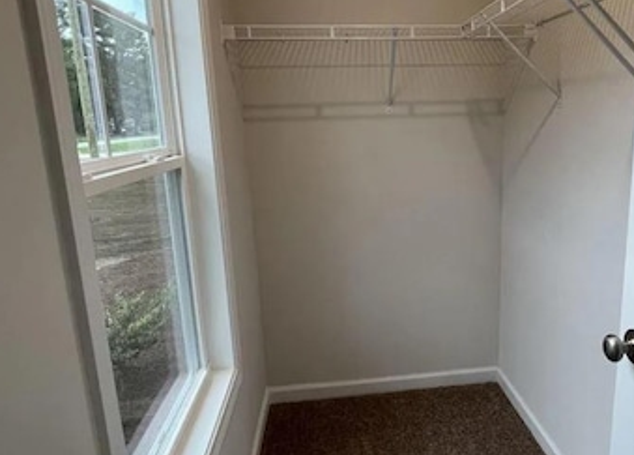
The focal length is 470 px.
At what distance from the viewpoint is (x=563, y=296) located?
165 centimetres

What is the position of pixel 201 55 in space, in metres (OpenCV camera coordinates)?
(-0.33, -0.53, 1.47)

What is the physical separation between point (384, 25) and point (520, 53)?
24.1 inches

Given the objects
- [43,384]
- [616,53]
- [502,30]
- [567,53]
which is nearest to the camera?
[43,384]

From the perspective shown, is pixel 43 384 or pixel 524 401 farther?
pixel 524 401

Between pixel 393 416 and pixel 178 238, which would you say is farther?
pixel 393 416

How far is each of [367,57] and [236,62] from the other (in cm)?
56

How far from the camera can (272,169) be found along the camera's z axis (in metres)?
2.17

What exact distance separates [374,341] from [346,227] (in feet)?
2.00

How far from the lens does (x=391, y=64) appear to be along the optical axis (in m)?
2.00

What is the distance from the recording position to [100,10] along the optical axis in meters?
1.11

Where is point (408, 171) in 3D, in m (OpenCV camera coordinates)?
(0.45, -0.27, 2.16)

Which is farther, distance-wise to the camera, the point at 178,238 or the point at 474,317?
the point at 474,317

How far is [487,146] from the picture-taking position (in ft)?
6.95

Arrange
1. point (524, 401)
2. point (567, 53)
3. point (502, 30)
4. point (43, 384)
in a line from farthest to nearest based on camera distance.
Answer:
point (524, 401) > point (502, 30) > point (567, 53) > point (43, 384)

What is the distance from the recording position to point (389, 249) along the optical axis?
2.26m

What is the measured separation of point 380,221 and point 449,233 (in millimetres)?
348

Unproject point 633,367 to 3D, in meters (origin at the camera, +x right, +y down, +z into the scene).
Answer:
(0.64, 0.28, 0.87)

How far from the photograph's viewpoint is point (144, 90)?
141 centimetres

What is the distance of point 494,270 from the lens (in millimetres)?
2278

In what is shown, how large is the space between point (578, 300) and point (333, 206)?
1.12 m

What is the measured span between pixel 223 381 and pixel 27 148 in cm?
119

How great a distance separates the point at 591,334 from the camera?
1.48 meters
